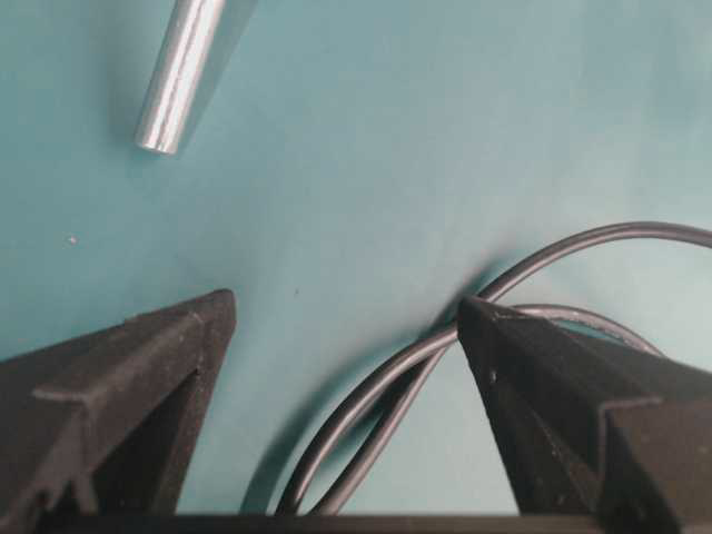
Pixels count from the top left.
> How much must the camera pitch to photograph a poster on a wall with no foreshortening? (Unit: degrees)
60
